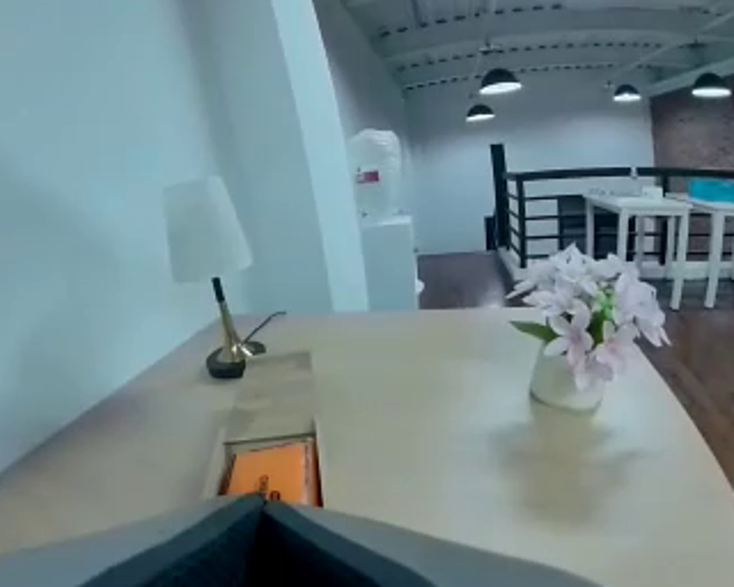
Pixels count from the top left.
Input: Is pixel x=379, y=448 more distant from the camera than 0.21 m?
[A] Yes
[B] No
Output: A
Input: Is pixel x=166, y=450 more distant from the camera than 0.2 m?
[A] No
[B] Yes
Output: B
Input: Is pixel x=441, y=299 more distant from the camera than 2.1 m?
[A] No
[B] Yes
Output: B
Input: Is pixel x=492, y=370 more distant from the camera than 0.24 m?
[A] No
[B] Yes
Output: B
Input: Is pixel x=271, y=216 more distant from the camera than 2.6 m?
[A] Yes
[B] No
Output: B
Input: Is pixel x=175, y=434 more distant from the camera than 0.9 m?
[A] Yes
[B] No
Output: B
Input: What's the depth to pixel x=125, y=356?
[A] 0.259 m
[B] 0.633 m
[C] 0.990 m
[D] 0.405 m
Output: B
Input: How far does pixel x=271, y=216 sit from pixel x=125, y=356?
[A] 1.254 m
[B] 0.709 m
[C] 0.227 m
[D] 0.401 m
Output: B
